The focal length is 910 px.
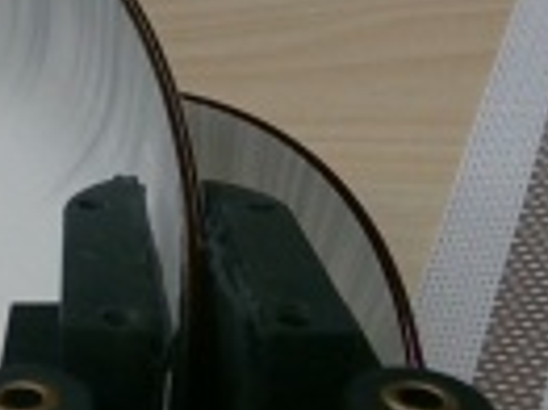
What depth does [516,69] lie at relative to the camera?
0.218m

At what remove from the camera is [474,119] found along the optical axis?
0.212 metres

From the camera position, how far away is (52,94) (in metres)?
0.135

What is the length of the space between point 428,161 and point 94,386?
0.470ft

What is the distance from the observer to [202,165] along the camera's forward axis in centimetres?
17.4

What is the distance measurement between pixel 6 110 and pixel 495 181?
0.102m

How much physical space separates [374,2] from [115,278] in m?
0.189

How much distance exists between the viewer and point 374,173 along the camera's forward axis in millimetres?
209

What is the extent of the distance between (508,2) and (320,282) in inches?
6.75

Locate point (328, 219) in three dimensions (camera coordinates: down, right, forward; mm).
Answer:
(2, 7, 140)

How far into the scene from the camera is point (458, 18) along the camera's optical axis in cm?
23.9

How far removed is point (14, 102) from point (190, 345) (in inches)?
2.95

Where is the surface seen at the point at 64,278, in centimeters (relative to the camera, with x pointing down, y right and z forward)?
(0.7, -1.9, 8.1)

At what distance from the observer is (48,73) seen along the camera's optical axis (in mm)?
135

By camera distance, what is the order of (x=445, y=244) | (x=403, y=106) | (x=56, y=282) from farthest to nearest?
(x=403, y=106)
(x=445, y=244)
(x=56, y=282)

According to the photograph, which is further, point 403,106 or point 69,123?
point 403,106

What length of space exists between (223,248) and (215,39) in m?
0.186

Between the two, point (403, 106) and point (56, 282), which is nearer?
point (56, 282)

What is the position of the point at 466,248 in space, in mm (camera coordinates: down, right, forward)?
(8, 36, 187)

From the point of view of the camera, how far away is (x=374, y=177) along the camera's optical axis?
0.208 m

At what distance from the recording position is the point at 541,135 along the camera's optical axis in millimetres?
201

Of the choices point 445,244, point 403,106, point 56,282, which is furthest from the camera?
point 403,106
